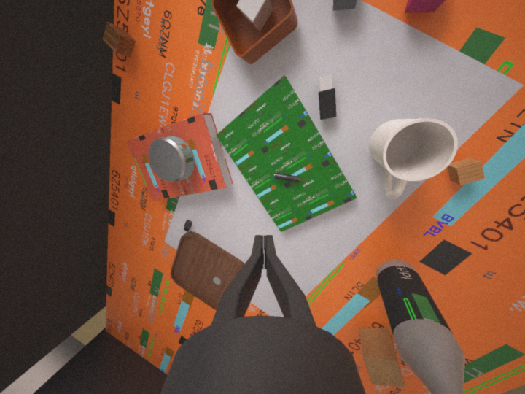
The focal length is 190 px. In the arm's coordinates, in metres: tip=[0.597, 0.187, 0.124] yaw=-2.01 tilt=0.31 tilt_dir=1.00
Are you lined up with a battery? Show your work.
Battery: at (286, 177)
Where the gripper would land: (296, 185)
Offset right in the picture ≈ -0.015 m
Offset up in the picture ≈ 0.016 m
Picture right, in the arm's axes = (cos(yaw), sin(yaw)) = (cos(-2.01), sin(-2.01)) = (-0.425, -0.905)
Picture up, in the arm's axes = (-sin(yaw), cos(yaw)) = (0.905, -0.425)
Move = offset right * picture right + offset up * picture up = -0.015 * (-0.425, -0.905) + 0.016 * (0.905, -0.425) = (0.021, 0.007) m
Target = tip + move = (0.597, 0.187) + (0.021, 0.007) = (0.618, 0.194) m
Length of the move = sqrt(0.021^2 + 0.007^2) = 0.022 m
Lined up (within 0.02 m)? 0.022 >= 0.02, so no
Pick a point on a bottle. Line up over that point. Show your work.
Bottle: at (421, 329)
Where the gripper would land: (296, 185)
Offset right in the picture ≈ 0.179 m
Offset up in the picture ≈ -0.137 m
Picture right, in the arm's axes = (cos(yaw), sin(yaw)) = (cos(-2.01), sin(-2.01)) = (-0.425, -0.905)
Picture up, in the arm's axes = (-sin(yaw), cos(yaw)) = (0.905, -0.425)
Move = offset right * picture right + offset up * picture up = 0.179 * (-0.425, -0.905) + (-0.137) * (0.905, -0.425) = (-0.200, -0.104) m
Target = tip + move = (0.597, 0.187) + (-0.200, -0.104) = (0.397, 0.083) m
Length of the move = sqrt((-0.200)^2 + (-0.104)^2) = 0.225 m
Lined up already (within 0.02 m)? 0.225 >= 0.02, so no
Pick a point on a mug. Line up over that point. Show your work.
Mug: at (412, 150)
Where the gripper would land: (296, 185)
Offset right in the picture ≈ 0.167 m
Offset up in the picture ≈ 0.064 m
Picture right, in the arm's axes = (cos(yaw), sin(yaw)) = (cos(-2.01), sin(-2.01)) = (-0.425, -0.905)
Picture up, in the arm's axes = (-sin(yaw), cos(yaw)) = (0.905, -0.425)
Move = offset right * picture right + offset up * picture up = 0.167 * (-0.425, -0.905) + 0.064 * (0.905, -0.425) = (-0.013, -0.178) m
Target = tip + move = (0.597, 0.187) + (-0.013, -0.178) = (0.584, 0.009) m
Length of the move = sqrt((-0.013)^2 + (-0.178)^2) = 0.178 m
Lined up already (within 0.02 m)? 0.178 >= 0.02, so no
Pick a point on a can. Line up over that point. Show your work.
Can: at (170, 158)
Where the gripper would land: (296, 185)
Offset right in the picture ≈ -0.223 m
Offset up in the picture ≈ 0.048 m
Picture right, in the arm's axes = (cos(yaw), sin(yaw)) = (cos(-2.01), sin(-2.01)) = (-0.425, -0.905)
Picture up, in the arm's axes = (-sin(yaw), cos(yaw)) = (0.905, -0.425)
Move = offset right * picture right + offset up * picture up = -0.223 * (-0.425, -0.905) + 0.048 * (0.905, -0.425) = (0.138, 0.181) m
Target = tip + move = (0.597, 0.187) + (0.138, 0.181) = (0.735, 0.368) m
Length of the move = sqrt(0.138^2 + 0.181^2) = 0.228 m
Lined up already (within 0.02 m)? 0.228 >= 0.02, so no
